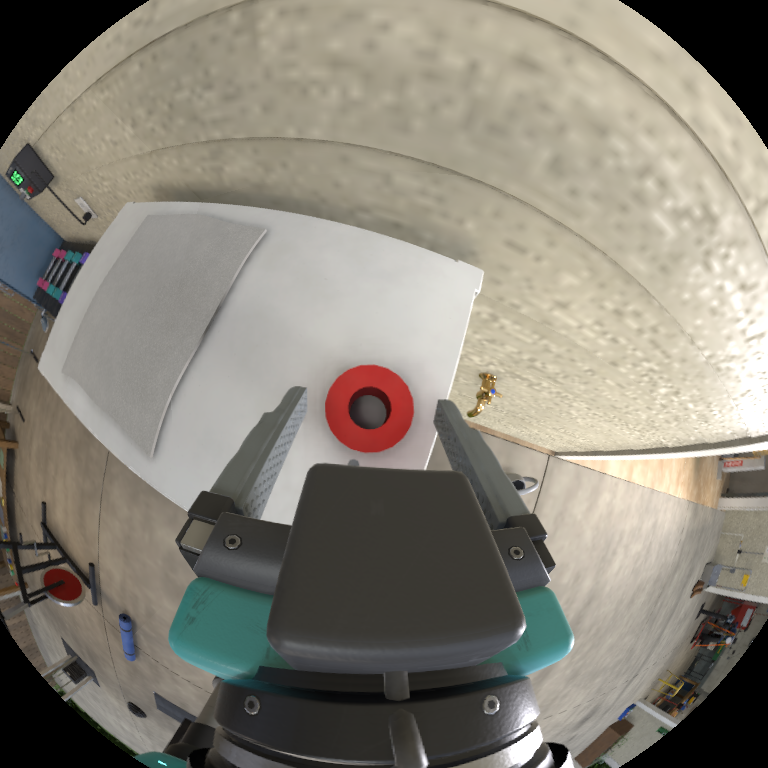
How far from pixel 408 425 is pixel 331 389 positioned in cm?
6.2

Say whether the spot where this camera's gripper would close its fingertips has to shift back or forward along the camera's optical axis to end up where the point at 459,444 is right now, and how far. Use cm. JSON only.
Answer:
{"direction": "back", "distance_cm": 4.5}

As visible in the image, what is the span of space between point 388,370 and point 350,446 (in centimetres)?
6.3

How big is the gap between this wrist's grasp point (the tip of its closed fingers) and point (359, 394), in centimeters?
5.7

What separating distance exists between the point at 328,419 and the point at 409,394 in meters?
0.063

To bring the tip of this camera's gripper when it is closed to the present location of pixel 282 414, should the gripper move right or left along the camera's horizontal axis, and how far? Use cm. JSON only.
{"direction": "left", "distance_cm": 4.2}

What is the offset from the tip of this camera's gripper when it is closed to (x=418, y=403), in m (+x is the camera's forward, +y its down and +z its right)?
(0.072, 0.004, 0.038)

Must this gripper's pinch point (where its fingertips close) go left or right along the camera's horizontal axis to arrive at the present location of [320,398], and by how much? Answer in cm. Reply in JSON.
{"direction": "left", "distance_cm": 4.8}

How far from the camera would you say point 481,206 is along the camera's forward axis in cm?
26.3

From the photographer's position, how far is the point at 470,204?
0.266 m

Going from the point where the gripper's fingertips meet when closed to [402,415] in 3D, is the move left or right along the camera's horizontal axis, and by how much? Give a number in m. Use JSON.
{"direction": "right", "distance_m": 0.021}

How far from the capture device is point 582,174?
0.159 metres

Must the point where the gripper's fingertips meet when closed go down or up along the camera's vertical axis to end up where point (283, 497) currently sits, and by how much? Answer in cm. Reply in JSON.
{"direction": "down", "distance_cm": 8.5}

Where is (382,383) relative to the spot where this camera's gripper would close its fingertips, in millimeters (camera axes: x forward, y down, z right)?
(34, -14, 6)

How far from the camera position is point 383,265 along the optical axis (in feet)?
0.878

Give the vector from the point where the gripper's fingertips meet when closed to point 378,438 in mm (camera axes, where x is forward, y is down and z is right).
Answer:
(25, 26, 4)

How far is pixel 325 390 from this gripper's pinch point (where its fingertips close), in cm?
8.0

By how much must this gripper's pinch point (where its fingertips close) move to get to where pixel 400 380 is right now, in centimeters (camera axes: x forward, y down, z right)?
(3.6, -1.6, 2.0)

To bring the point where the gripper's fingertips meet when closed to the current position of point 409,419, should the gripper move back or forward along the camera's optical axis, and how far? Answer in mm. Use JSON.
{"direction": "forward", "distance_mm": 30}

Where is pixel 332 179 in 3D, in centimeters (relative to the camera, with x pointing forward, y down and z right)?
(28.6, -27.3, -6.9)
